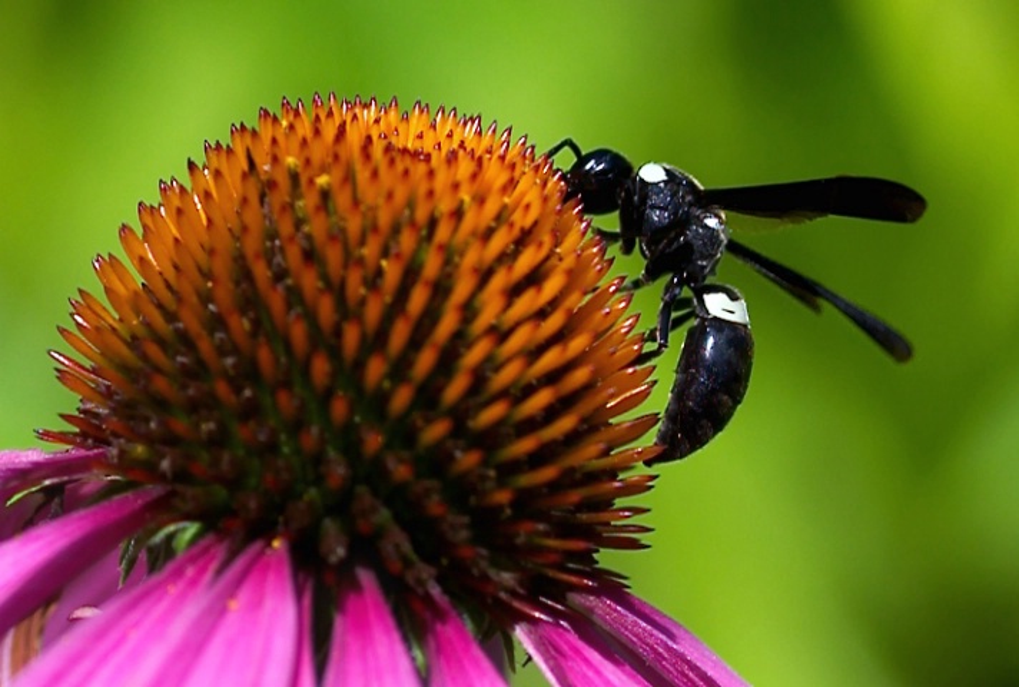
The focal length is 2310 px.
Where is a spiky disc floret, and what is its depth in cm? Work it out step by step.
Location: (371, 355)
Edges: (96, 261), (646, 454)
Apparent span = √((646 − 96)² + (454 − 261)²) = 583 px
Actual span ≈ 2.5 cm
Distance from the camera = focal length × actual span ÷ apparent span = 2310 × 2.5 ÷ 583 = 9.9 cm
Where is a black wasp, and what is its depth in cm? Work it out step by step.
Location: (697, 254)
Edges: (548, 156), (912, 354)
Apparent span = √((912 − 548)² + (354 − 156)²) = 414 px
Actual span ≈ 2.1 cm
Distance from the camera = focal length × actual span ÷ apparent span = 2310 × 2.1 ÷ 414 = 11.7 cm
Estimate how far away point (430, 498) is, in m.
0.095
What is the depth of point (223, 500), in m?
0.094
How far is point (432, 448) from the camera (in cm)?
9.7
